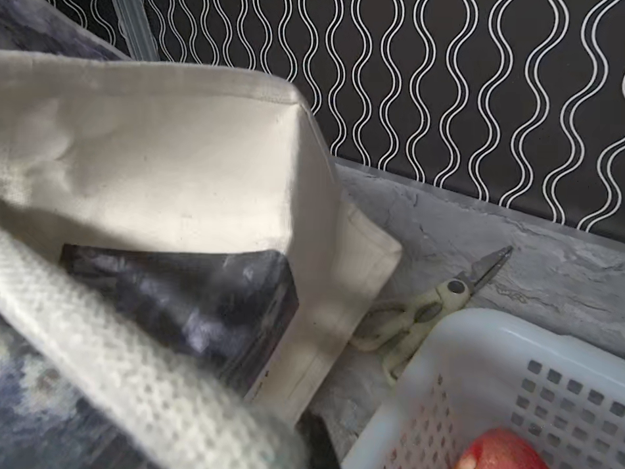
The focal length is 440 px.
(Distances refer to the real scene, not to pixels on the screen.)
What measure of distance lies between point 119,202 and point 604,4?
0.42m

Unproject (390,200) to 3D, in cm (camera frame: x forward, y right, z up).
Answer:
(54.3, 9.3, 4.1)

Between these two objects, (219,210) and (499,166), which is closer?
(219,210)

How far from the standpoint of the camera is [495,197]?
54.7 centimetres

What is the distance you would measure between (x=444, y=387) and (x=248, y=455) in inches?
9.14

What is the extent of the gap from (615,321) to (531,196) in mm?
163

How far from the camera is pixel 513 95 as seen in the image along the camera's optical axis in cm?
47.0

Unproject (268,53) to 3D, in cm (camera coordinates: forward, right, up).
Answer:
(63.5, -6.8, 25.4)

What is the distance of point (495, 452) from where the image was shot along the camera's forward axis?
0.28 m

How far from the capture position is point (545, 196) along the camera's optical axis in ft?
1.68

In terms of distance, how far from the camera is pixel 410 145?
1.897ft

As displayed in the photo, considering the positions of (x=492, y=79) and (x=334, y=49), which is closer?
(x=492, y=79)

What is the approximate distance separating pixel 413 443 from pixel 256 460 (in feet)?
0.70

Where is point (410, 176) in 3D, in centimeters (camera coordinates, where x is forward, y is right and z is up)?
(60.4, 13.0, 7.6)

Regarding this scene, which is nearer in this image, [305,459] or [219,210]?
[305,459]

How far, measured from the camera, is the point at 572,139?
1.514 feet

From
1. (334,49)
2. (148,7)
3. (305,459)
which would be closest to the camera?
(305,459)

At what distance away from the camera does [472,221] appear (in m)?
0.50

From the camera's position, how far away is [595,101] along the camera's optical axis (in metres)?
0.43

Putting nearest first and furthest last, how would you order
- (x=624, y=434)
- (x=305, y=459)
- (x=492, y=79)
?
1. (x=305, y=459)
2. (x=624, y=434)
3. (x=492, y=79)

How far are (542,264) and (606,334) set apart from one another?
0.261 ft

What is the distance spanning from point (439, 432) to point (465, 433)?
0.101 ft

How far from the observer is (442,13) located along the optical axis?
464 mm
